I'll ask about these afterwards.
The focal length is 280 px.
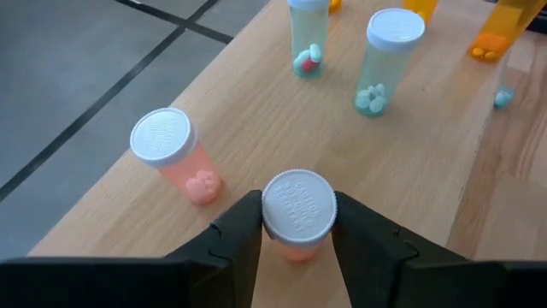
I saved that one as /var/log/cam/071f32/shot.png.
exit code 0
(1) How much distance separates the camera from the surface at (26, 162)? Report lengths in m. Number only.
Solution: 1.399
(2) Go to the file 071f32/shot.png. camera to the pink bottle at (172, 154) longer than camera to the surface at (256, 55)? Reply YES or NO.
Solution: NO
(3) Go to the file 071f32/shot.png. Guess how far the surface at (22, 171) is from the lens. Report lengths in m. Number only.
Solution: 1.375
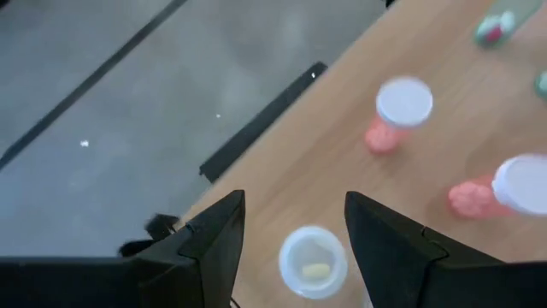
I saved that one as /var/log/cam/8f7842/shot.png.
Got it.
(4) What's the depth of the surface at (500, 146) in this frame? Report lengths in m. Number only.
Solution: 0.180
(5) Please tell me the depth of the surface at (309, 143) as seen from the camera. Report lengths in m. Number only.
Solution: 0.200
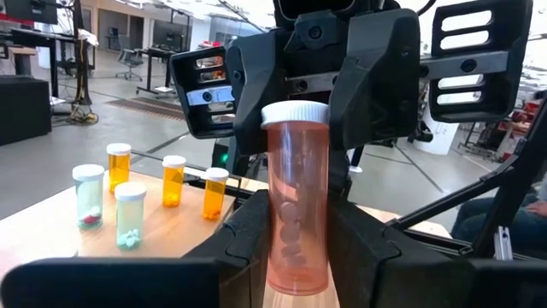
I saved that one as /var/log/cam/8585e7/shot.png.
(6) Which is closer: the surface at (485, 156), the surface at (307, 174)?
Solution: surface at (307, 174)
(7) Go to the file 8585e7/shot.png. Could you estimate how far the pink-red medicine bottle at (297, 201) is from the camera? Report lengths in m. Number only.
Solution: 0.091
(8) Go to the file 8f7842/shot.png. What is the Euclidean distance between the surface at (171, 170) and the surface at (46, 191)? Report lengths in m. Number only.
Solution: 0.661
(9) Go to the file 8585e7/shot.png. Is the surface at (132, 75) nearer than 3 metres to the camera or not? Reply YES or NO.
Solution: NO
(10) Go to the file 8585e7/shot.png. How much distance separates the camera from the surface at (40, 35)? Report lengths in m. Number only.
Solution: 3.297
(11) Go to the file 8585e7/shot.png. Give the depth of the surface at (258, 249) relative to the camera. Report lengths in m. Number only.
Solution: 0.066
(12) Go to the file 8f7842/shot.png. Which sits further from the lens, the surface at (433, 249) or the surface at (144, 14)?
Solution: surface at (144, 14)
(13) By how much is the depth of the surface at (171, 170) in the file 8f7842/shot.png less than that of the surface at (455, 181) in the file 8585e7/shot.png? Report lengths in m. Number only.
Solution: 2.646
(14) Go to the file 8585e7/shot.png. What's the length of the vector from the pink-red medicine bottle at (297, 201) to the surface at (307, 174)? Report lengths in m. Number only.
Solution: 0.009
